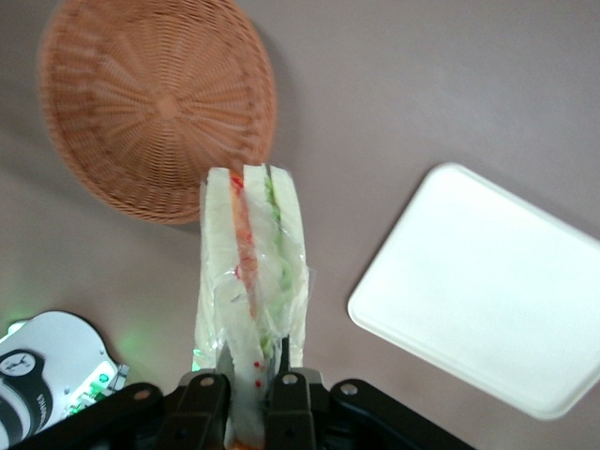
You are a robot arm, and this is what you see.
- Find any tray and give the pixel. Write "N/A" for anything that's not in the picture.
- (487, 291)
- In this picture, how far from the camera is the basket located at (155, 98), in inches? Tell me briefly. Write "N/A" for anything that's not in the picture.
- Approximately 18.6 in.
